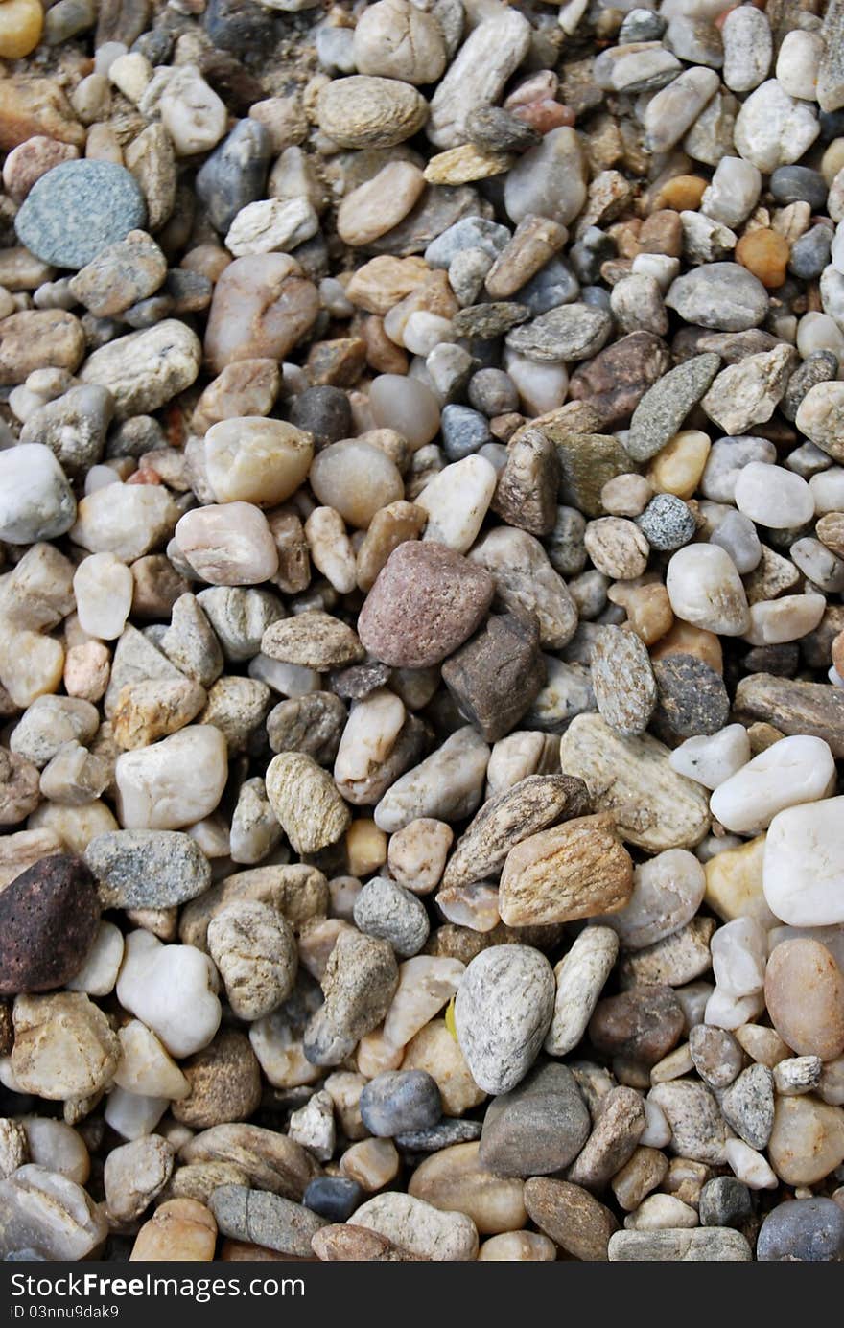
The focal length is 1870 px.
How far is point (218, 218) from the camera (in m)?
0.47
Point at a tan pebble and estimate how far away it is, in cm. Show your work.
Location: (567, 874)
Edges: (499, 900), (625, 850)
Size in pixels = √((625 − 499)² + (900 − 850)²) = 136 px
Real size ≈ 2.7 cm
Distance = focal length × real size / size in pixels = 1870 × 2.7 / 136 = 37.1 cm
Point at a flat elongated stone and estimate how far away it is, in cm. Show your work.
Location: (634, 785)
Edges: (568, 728), (699, 840)
Size in pixels = √((699 − 568)² + (840 − 728)²) = 172 px
Real size ≈ 3.7 cm
Distance = focal length × real size / size in pixels = 1870 × 3.7 / 172 = 40.2 cm
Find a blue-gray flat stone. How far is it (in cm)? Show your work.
Location: (80, 211)
Edges: (19, 239), (137, 185)
Size in pixels = √((137 − 19)² + (239 − 185)²) = 130 px
Real size ≈ 3.2 cm
Distance = focal length × real size / size in pixels = 1870 × 3.2 / 130 = 46.0 cm
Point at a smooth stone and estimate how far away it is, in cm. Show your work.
Location: (504, 1013)
Edges: (491, 1092), (516, 945)
Size in pixels = √((516 − 491)² + (1092 − 945)²) = 149 px
Real size ≈ 2.9 cm
Distance = focal length × real size / size in pixels = 1870 × 2.9 / 149 = 36.4 cm
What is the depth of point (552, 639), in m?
0.41
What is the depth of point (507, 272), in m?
0.44
